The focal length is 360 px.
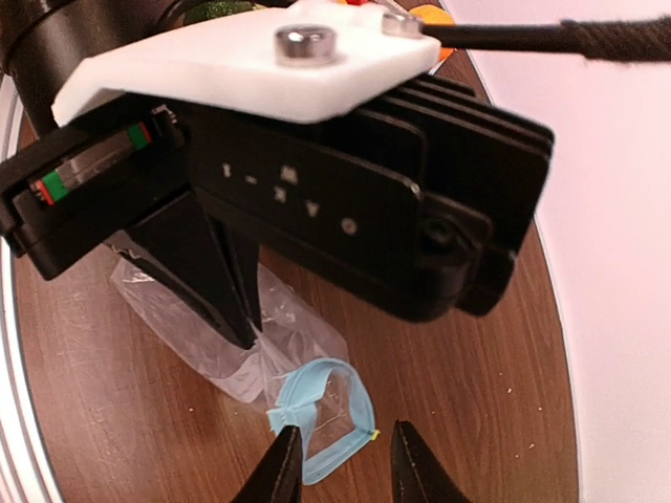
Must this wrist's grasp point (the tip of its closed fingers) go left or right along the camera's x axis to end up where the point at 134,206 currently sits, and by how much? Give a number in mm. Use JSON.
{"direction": "left", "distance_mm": 49}

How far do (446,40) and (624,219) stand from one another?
0.545 metres

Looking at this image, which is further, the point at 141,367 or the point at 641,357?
the point at 641,357

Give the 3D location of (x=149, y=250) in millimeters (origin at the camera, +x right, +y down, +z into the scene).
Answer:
(-48, 0, 81)

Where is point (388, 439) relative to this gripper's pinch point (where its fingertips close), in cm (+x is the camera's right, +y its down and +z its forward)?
(5.0, 15.1, 25.2)

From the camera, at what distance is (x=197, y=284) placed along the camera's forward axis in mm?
99

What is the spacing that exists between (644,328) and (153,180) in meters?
0.609

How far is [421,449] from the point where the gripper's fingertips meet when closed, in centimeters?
2.7

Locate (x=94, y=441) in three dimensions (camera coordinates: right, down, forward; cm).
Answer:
(-22.0, 17.3, 23.3)

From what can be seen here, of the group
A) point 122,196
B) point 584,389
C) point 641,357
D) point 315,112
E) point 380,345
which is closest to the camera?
point 315,112

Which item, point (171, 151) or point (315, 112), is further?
point (171, 151)

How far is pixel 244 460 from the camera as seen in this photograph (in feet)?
0.933

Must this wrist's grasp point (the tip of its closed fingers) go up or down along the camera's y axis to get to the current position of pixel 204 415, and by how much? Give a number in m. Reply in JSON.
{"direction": "down", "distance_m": 0.096}

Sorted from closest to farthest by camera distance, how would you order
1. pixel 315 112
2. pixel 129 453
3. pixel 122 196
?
pixel 315 112, pixel 122 196, pixel 129 453

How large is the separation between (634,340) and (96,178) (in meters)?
0.630

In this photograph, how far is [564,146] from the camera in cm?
48.3

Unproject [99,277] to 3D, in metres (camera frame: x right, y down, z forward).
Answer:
(-0.220, 0.026, 0.273)

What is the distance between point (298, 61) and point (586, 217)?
1.931ft

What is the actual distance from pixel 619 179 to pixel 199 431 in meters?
0.621

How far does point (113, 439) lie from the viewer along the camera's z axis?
0.241m

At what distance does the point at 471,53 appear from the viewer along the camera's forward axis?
598 mm

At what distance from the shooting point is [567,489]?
1.446 ft

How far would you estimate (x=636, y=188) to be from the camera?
0.387 m

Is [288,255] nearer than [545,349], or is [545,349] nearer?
[288,255]

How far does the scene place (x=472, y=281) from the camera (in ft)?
0.134

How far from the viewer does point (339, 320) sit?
357mm

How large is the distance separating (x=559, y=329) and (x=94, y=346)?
63.1 centimetres
